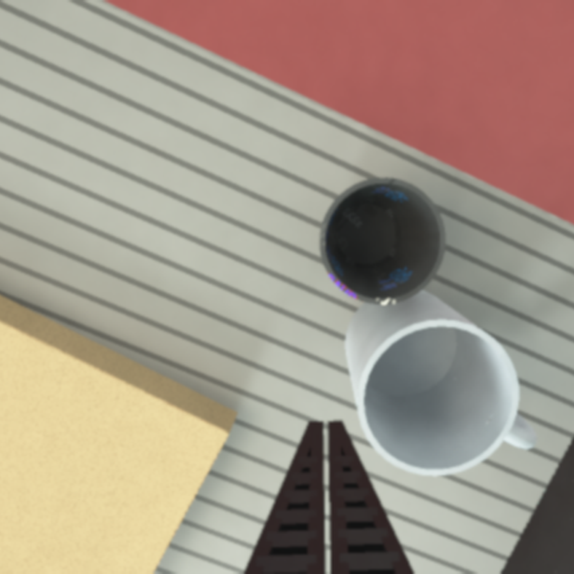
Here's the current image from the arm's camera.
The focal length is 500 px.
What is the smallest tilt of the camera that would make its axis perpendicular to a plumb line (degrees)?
81°.

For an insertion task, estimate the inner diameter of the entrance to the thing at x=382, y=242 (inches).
2.2 inches.

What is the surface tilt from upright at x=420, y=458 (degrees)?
0°.

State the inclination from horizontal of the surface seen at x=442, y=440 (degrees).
90°.

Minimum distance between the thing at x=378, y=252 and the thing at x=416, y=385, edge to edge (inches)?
0.4 inches.

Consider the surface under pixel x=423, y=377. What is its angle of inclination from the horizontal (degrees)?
0°.

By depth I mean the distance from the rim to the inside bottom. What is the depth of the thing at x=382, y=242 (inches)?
3.2 inches.

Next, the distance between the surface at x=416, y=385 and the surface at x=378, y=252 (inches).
3.7 inches.

